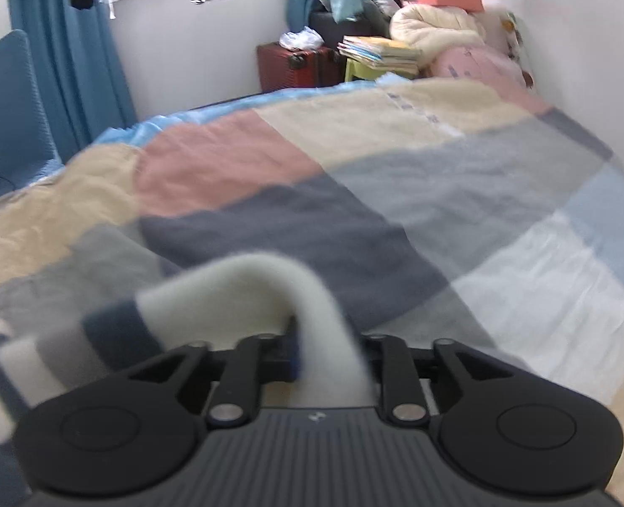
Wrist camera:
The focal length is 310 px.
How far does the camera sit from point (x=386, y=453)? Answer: I'd estimate 4.5cm.
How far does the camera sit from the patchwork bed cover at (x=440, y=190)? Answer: I'd estimate 26.0cm.
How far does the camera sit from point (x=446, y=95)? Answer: I'd estimate 43.6cm.
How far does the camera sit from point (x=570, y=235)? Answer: I'd estimate 22.6cm.
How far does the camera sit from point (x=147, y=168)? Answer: I'd estimate 29.6cm.
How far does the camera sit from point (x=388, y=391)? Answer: I'd estimate 6.5cm.
